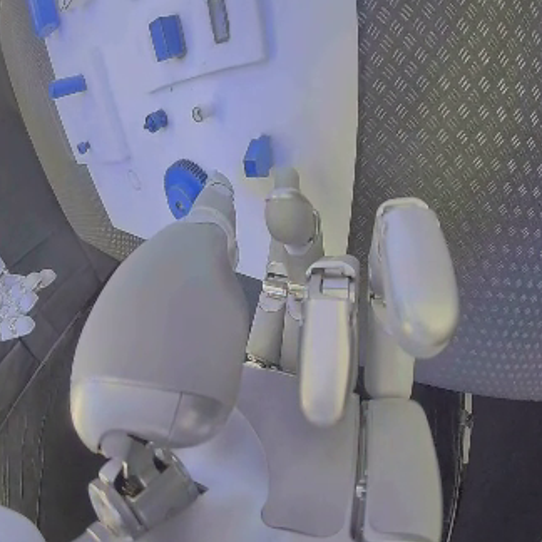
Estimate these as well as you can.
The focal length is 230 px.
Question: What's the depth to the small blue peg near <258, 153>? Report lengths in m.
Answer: 0.135 m

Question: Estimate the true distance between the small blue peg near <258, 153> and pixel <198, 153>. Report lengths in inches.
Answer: 2.8 in

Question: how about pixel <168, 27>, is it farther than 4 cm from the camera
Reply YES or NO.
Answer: YES

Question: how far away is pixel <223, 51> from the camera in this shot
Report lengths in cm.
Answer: 10.6 cm

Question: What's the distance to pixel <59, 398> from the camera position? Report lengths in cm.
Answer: 64.5 cm

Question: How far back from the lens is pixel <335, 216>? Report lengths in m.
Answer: 0.161 m

